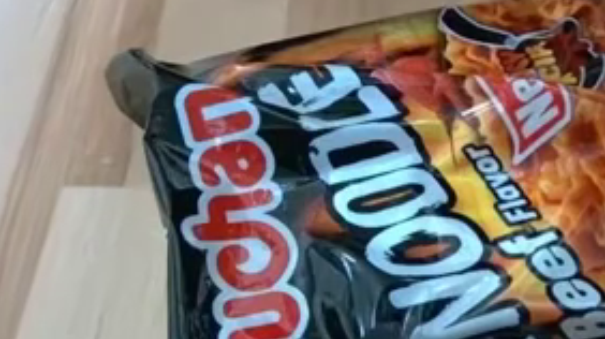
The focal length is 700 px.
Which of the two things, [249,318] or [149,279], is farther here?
[149,279]

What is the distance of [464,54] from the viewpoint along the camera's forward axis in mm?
128

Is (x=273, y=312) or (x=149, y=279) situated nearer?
(x=273, y=312)

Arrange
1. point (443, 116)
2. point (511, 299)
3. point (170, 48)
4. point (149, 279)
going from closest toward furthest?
point (511, 299) < point (443, 116) < point (149, 279) < point (170, 48)

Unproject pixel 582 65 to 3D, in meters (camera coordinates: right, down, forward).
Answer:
(0.051, -0.019, 0.121)

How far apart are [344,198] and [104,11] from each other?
14.2 centimetres

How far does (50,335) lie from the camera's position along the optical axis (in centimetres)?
17.6

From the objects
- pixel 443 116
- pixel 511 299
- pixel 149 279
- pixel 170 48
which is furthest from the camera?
pixel 170 48

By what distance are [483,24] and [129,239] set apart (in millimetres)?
106

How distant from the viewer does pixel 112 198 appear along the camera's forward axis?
0.194 metres

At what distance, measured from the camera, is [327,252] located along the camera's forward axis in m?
0.110

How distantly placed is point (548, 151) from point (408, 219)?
0.088 feet

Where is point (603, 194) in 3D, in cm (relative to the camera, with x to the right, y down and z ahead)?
(4.9, 0.4, 10.7)

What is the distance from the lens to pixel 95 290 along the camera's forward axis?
18.1 centimetres

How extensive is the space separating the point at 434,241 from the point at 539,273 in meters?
0.017

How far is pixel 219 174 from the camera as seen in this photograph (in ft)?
0.396

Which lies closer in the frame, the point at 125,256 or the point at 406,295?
the point at 406,295

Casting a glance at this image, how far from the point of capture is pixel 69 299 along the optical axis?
18.1 cm

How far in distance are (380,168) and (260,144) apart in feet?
0.068

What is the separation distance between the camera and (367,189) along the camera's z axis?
0.379 feet

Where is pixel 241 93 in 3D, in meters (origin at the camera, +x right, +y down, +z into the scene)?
(-0.010, -0.013, 0.127)

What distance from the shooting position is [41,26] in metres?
0.229

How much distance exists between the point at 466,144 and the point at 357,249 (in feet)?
0.088
